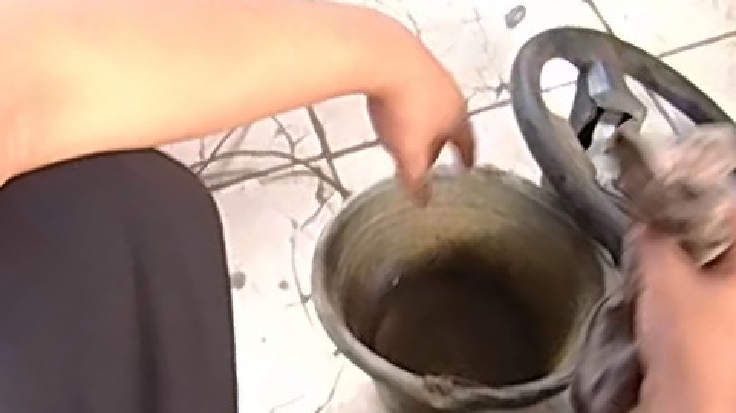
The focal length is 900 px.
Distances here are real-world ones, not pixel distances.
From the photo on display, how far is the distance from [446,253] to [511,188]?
11.3 cm

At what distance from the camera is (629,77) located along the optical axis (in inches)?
39.55

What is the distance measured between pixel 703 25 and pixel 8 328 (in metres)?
0.96

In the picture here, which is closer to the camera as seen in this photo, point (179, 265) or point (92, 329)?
point (92, 329)

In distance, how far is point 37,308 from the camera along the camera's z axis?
400mm

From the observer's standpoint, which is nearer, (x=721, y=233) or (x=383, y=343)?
(x=721, y=233)

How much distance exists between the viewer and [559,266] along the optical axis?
87.5 cm

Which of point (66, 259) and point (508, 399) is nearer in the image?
point (66, 259)

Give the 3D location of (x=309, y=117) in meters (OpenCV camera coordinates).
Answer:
(-0.068, -0.106, 1.071)

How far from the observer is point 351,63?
515mm

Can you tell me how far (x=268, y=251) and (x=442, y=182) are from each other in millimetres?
232

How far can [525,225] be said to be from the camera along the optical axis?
0.85 m

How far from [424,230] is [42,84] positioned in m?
0.52

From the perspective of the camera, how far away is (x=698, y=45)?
110.2 centimetres

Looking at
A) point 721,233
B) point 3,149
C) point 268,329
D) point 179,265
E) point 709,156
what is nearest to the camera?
point 3,149

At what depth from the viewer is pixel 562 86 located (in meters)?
1.05

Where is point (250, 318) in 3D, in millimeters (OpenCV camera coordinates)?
(-118, 113, 926)

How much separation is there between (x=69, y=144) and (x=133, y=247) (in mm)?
53

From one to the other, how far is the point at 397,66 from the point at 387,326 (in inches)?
16.52

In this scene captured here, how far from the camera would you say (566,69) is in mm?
1058

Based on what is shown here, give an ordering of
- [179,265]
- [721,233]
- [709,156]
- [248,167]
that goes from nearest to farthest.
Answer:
[179,265]
[721,233]
[709,156]
[248,167]

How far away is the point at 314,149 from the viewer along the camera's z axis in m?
1.04

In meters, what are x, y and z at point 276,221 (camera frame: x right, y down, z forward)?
(-0.099, 0.015, 0.992)
